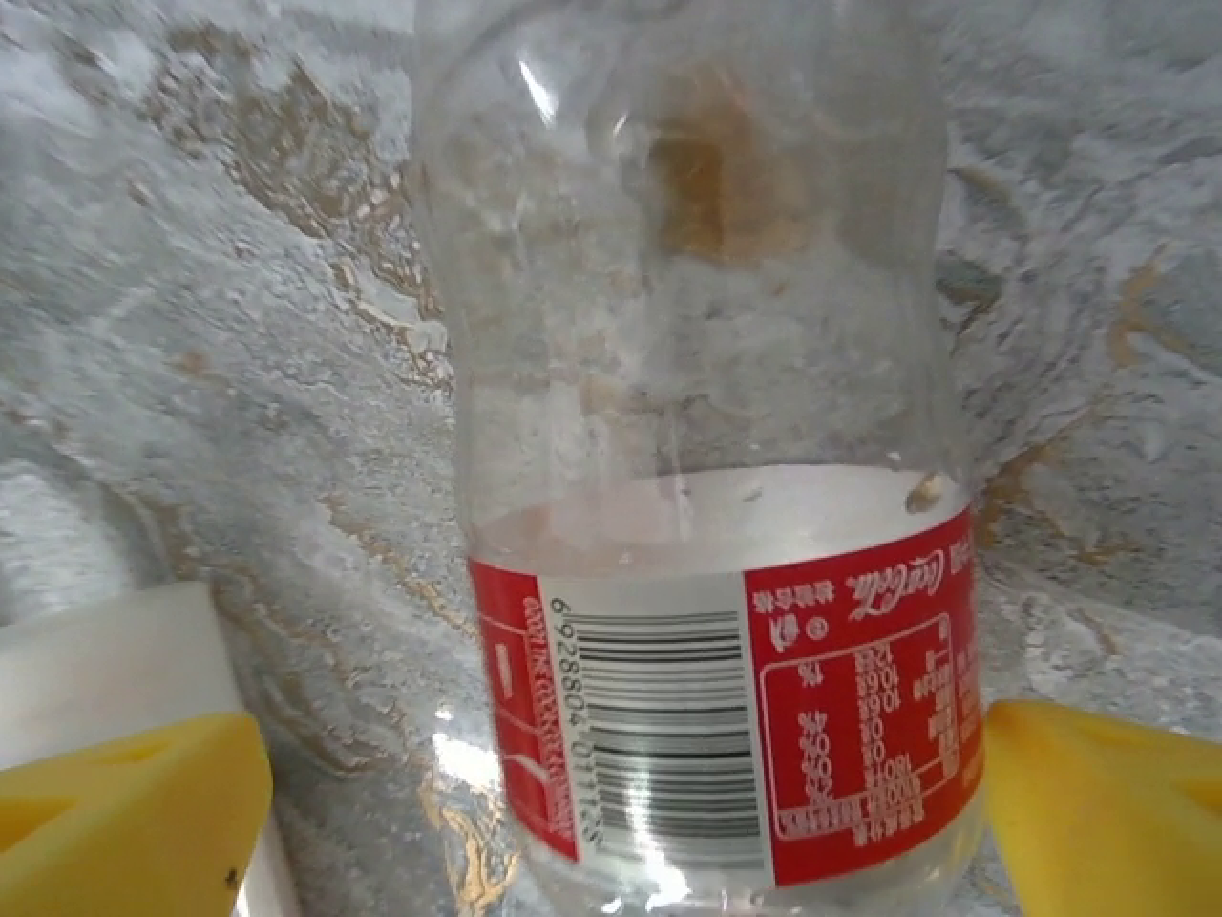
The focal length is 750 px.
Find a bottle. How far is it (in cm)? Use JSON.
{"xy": [680, 195], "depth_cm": 12.3}
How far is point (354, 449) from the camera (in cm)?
15.2
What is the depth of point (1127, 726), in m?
0.080
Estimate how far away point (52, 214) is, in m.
0.172
